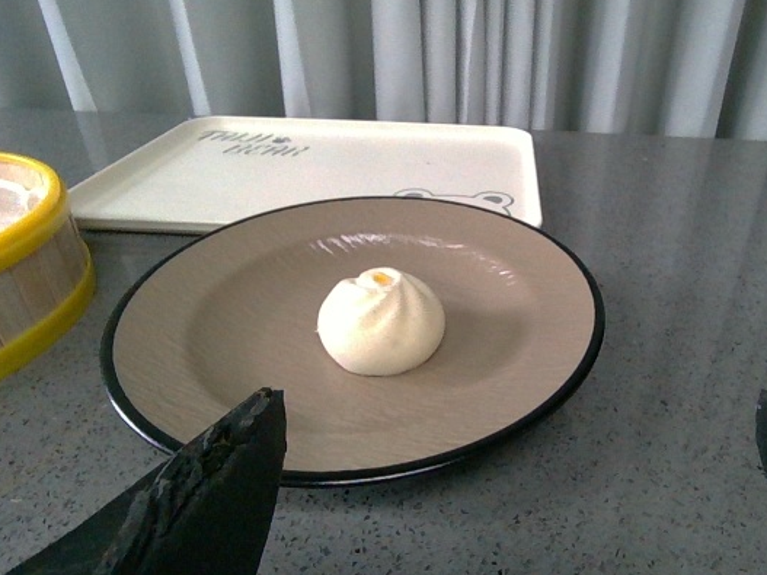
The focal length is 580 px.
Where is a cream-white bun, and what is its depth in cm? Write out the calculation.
Location: (380, 320)
Edge pixels: (324, 345), (440, 300)
Apparent size = sqrt((440 - 324)**2 + (345 - 300)**2) = 124 px
True size ~ 5.8 cm
Distance from the camera = focal length * true size / apparent size = 580 * 5.8 / 124 = 27.1 cm
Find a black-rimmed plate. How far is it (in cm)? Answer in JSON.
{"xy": [216, 315], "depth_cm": 28.7}
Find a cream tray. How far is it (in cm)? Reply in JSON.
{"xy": [310, 168], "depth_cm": 55.9}
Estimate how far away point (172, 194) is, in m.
0.503
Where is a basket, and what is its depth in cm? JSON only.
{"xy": [32, 278], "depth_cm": 30.2}
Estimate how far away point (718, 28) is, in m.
0.629
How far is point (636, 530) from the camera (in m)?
0.222
